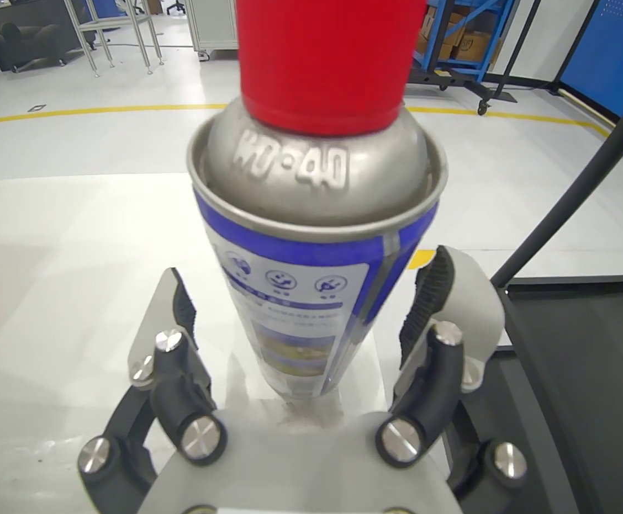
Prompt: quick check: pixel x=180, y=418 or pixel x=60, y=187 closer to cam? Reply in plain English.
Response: Pixel x=180, y=418 is closer.

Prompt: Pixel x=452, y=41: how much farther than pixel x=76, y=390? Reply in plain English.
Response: About 91.5 inches further away.

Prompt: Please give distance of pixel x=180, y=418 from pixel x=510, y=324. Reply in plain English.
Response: They're about 20.2 inches apart.

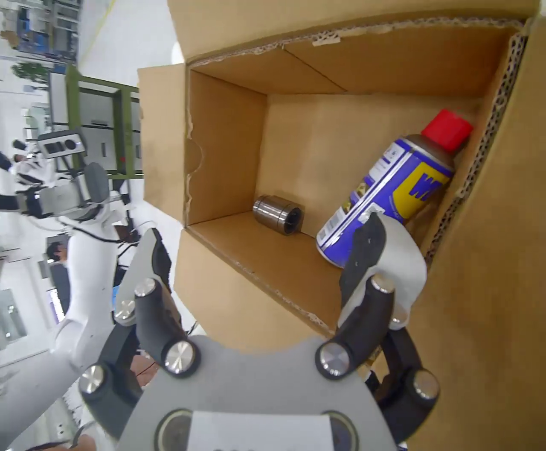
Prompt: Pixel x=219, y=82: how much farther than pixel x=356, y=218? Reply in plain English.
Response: About 1.7 inches further away.

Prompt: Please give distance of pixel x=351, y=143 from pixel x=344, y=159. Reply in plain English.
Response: They're about 0.9 inches apart.

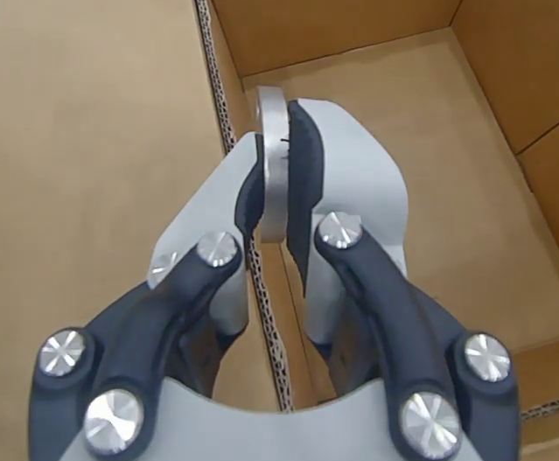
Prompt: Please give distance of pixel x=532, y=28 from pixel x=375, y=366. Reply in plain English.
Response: They're about 11.8 inches apart.

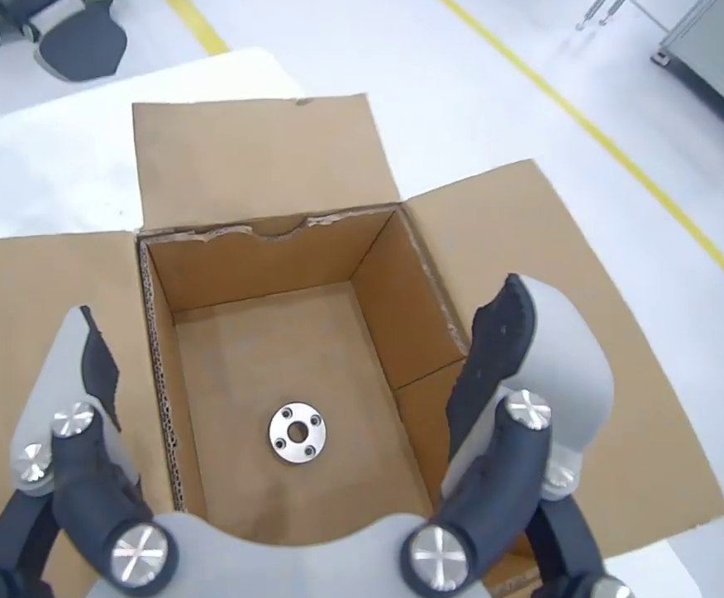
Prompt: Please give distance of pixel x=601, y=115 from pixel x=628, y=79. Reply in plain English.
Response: They're about 23.8 inches apart.

